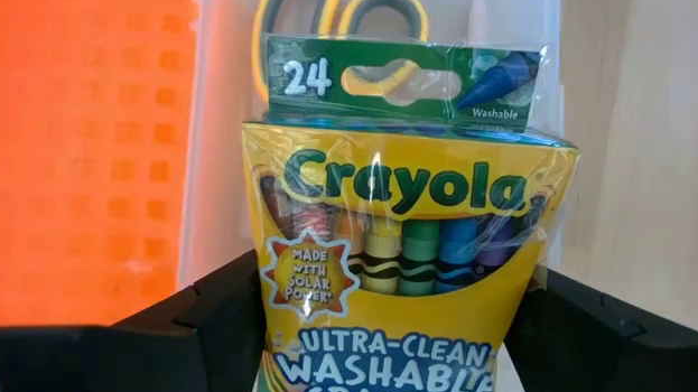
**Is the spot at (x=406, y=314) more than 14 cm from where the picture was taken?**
Nope.

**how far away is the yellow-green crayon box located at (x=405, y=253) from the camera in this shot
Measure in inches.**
It's about 2.9 in away.

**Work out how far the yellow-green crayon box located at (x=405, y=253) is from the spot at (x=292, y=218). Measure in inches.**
I'd say 0.9 in.

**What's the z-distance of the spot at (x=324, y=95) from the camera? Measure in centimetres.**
8.0 cm, roughly.

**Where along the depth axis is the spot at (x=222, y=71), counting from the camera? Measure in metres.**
The spot at (x=222, y=71) sits about 0.131 m away.

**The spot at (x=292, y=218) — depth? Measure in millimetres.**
Roughly 73 mm.

